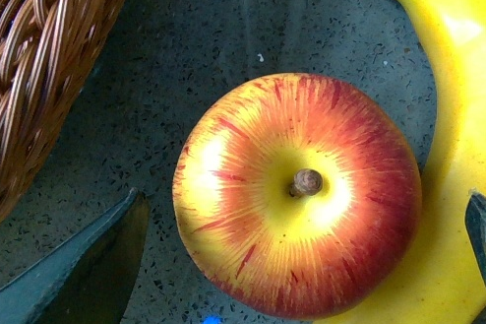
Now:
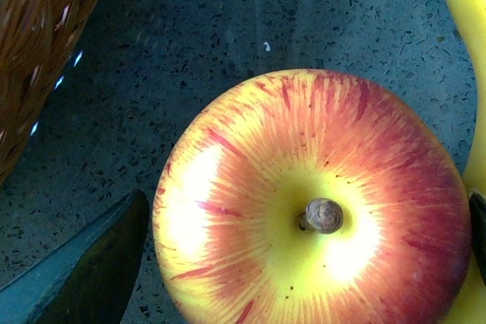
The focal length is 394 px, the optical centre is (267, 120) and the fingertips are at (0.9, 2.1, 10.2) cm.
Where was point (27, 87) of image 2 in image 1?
[59, 93]
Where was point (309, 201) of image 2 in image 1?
[297, 171]
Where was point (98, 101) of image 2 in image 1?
[116, 106]
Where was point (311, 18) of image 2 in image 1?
[297, 33]
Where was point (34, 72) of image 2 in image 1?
[66, 81]
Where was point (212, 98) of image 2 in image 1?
[215, 102]
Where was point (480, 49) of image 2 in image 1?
[437, 58]
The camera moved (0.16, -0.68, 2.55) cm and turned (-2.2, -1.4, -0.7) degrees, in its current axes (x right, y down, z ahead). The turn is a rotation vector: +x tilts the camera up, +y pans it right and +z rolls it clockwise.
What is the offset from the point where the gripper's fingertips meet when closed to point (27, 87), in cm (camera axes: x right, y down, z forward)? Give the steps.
In image 1: (59, 93)
Lens distortion: small
Corrected for the turn = (59, 93) rotated by (2.2, 1.4, 0.7) degrees = (71, 76)
Shift in x = 71 - 27 = 44 px
Pixels from centre = 71 - 267 = -196 px
Depth = (focal length · move right - pixels from centre · move ahead) / shift = (394 · 0.16 - (-196) · 2.55) / 44 = (63.04 - (-499.8)) / 44 = 562.84 / 44 = 12.8 cm
Right of the camera = (x - centre x) · depth / focal length = (27 - 267) · 12.8 / 394 = -7.8 cm
Down from the camera = (y - centre y) · depth / focal length = (87 - 120) · 12.8 / 394 = -1.1 cm
From the fingertips = (right, down, depth) - fingertips = (-7.8, -1.1, 12.8) - (0.9, 2.1, 10.2) = (-8.7, -3.2, 2.6) cm
Is that point where the fingertips would close? no
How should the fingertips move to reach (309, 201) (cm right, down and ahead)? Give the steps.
In image 1: (297, 171)
Lens distortion: small
Corrected for the turn = (297, 171) rotated by (2.2, 1.4, 0.7) degrees = (306, 156)
Shift in y = 156 - 201 = -45 px
Pixels from centre = 156 - 120 = 36 px
Depth = (focal length · move down - pixels from centre · move ahead) / shift = (394 · (-0.68) - 36 · 2.55) / (-45) = (-267.92 - 91.8) / (-45) = -359.72 / (-45) = 8.0 cm
Right of the camera = (x - centre x) · depth / focal length = (309 - 267) · 8.0 / 394 = 0.9 cm
Down from the camera = (y - centre y) · depth / focal length = (201 - 120) · 8.0 / 394 = 1.6 cm
From the fingertips = (right, down, depth) - fingertips = (0.9, 1.6, 8.0) - (0.9, 2.1, 10.2) = (0.0, -0.5, -2.2) cm
Is that point where the fingertips would close? maybe
